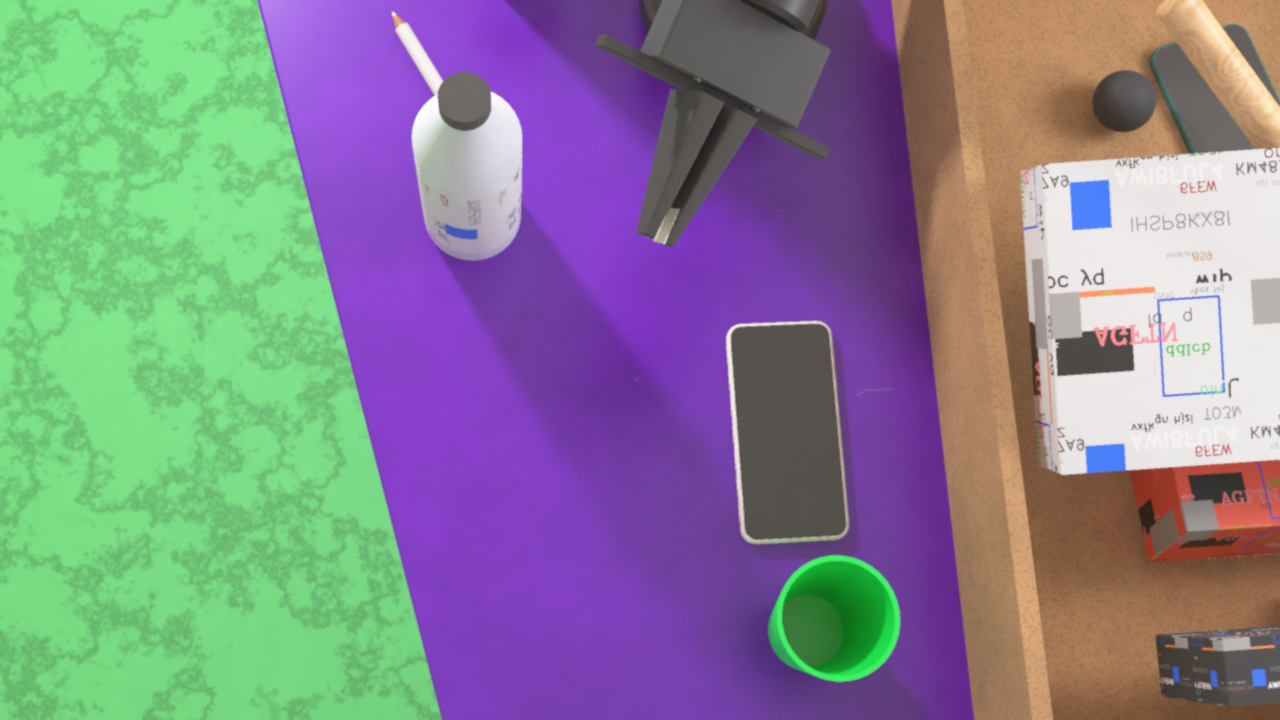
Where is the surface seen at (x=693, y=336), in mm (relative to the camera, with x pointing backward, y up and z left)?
(-1099, 16, -36)

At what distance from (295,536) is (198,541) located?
0.359 feet

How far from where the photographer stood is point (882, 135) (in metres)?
1.143

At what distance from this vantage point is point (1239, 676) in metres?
0.928

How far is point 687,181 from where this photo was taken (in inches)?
31.15

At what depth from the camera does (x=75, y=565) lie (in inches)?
73.17

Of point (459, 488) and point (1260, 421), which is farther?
point (459, 488)

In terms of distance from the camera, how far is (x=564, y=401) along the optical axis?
42.60 inches

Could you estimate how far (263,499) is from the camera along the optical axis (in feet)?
6.207

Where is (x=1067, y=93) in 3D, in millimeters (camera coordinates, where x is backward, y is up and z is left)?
(-1158, 188, -302)

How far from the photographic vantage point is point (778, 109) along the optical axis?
2.589 feet

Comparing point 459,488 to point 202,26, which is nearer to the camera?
point 459,488

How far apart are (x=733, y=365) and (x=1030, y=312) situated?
0.653 ft

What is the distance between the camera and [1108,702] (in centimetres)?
106.0

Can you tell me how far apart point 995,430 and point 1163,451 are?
0.097 metres

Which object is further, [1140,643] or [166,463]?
[166,463]

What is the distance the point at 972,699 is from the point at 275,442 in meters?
1.072
